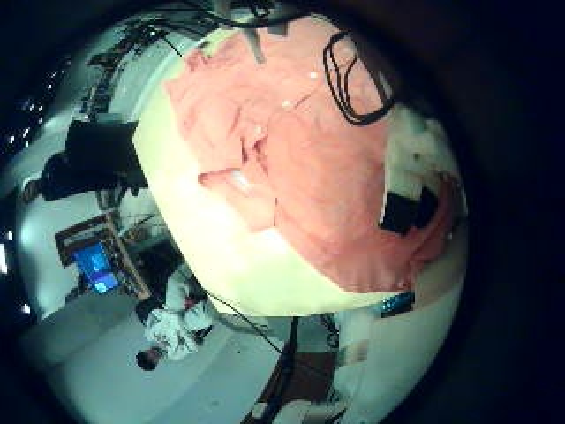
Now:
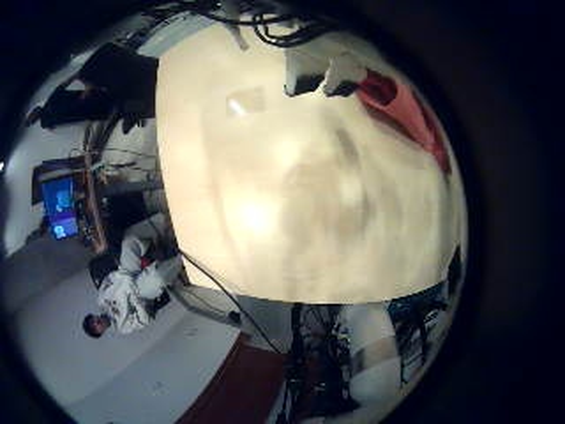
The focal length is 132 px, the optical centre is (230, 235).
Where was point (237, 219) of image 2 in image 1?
[231, 270]
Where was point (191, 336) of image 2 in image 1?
[240, 354]
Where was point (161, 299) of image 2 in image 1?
[209, 329]
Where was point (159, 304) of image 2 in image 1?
[206, 332]
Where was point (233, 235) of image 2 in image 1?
[233, 279]
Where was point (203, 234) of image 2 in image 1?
[215, 279]
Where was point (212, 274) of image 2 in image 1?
[230, 304]
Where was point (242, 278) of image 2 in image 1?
[248, 304]
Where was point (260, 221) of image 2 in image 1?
[244, 269]
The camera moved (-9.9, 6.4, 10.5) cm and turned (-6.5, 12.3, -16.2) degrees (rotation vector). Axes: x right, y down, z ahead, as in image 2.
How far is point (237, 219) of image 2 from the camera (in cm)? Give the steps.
In image 1: (231, 270)
Lens distortion: small
Without the rotation = (231, 270) rotated by (6.5, -12.3, 16.2) degrees = (195, 250)
Parallax in x = 195 - 237 = -42 px
Pixels from centre = 195 - 230 = -35 px
Depth = (focal length * move right - pixels from centre * move ahead) / parallax = (132 * (-9.9) - (-35) * 10.5) / (-42) = (-1306.8 - (-367.5)) / (-42) = -939.3 / (-42) = 22.4 cm
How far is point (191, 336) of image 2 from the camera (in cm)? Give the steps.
In image 1: (240, 354)
Lens distortion: too large to triangulate
Depth by eye ~ 134.6 cm
